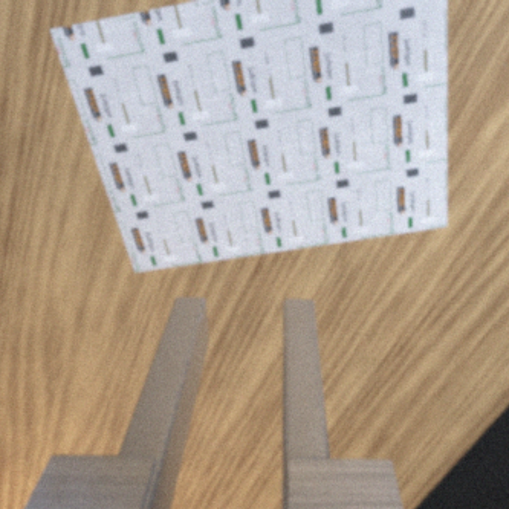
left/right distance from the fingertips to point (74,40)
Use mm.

150 millimetres left or so.

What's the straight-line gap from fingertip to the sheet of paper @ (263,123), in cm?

I estimate 27.9 centimetres.

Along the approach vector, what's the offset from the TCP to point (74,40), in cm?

I'd say 28.2 centimetres.

